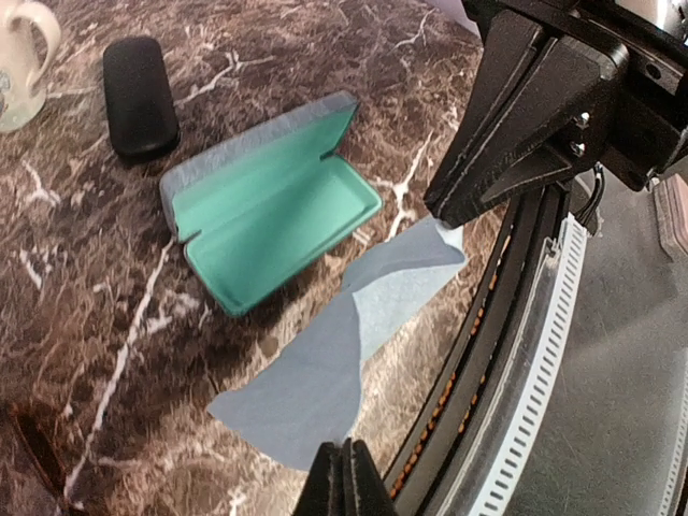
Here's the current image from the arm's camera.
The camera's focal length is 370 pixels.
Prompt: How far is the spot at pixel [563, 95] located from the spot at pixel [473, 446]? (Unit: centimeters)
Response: 27.7 centimeters

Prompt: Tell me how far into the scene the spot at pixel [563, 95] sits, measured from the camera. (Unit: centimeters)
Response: 9.0 centimeters

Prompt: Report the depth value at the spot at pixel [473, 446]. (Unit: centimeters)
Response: 26.8 centimeters

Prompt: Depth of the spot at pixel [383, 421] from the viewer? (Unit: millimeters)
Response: 261 millimeters

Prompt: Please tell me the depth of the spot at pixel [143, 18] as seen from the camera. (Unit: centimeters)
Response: 34.3 centimeters

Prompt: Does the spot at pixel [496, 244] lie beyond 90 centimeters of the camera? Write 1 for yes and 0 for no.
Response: 0

